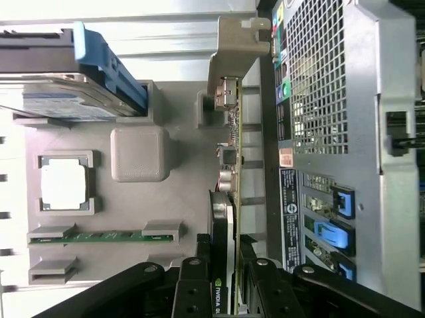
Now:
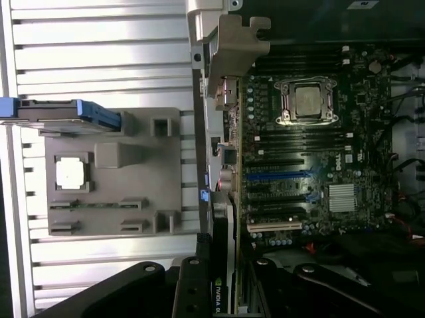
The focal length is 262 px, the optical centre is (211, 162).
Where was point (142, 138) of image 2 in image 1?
[178, 128]
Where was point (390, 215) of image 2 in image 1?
out of view
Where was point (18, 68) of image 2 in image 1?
out of view
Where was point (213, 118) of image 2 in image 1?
[395, 66]
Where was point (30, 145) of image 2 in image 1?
[2, 139]
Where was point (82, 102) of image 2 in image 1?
[86, 31]
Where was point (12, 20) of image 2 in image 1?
out of view
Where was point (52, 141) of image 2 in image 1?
[35, 133]
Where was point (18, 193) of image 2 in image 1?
out of view
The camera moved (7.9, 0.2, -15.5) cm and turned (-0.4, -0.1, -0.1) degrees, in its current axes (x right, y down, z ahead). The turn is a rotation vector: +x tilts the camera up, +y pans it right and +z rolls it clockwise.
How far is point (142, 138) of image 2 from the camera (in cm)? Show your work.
In image 1: (178, 128)
Lens distortion: small
Corrected for the turn = (178, 128) rotated by (0.4, 0.1, 0.1) degrees = (178, 126)
Disparity in x = 178 - 142 = 36 px
Pixels from centre = 178 - 211 = -33 px
Depth = (focal length * move right - pixels from centre * move ahead) / disparity = (262 * 7.9 - (-33) * (-15.5)) / 36 = (2069.8 - 511.5) / 36 = 1558.3 / 36 = 43.3 cm
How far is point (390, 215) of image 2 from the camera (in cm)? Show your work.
In image 1: out of view, so can't triangulate
Depth ~ 42.7 cm
